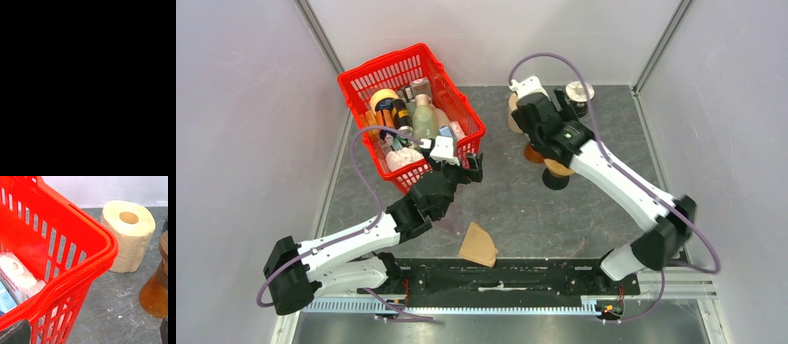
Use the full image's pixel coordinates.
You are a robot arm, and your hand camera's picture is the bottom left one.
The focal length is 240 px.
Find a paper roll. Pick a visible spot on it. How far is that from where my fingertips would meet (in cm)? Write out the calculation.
Where the fingertips would meet: at (95, 325), depth ≈ 14.9 cm
Paper roll: at (131, 231), depth ≈ 45.1 cm
Forward = object depth - fingertip depth = 45.1 - 14.9 = 30.2 cm
Right of the fingertips ≈ 6.4 cm
Down from the fingertips ≈ -14.0 cm
Distance = sqrt(forward^2 + right^2 + down^2) = sqrt(30.2^2 + 6.4^2 + (-14.0)^2) = 33.9 cm
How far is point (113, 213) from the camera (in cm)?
47.6
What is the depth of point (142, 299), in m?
0.481
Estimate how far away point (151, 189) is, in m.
0.683
